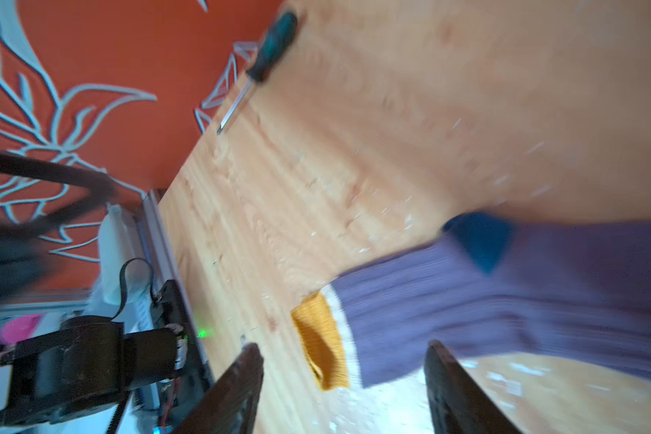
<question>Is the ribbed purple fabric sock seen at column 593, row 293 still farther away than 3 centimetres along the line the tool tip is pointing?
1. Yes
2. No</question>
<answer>1</answer>
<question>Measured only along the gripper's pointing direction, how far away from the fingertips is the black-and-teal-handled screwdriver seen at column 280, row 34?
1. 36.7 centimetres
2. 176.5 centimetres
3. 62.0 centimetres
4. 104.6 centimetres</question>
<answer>1</answer>
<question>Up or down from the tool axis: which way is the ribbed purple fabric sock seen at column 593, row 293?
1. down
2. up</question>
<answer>1</answer>
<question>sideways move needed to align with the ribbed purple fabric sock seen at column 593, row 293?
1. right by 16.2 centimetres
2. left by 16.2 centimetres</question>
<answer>1</answer>
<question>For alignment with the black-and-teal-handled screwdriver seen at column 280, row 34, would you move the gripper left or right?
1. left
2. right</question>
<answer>1</answer>
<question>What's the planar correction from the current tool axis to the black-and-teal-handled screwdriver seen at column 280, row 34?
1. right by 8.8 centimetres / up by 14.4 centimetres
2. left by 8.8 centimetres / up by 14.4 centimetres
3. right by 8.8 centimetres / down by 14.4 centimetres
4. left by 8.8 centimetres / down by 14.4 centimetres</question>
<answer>2</answer>
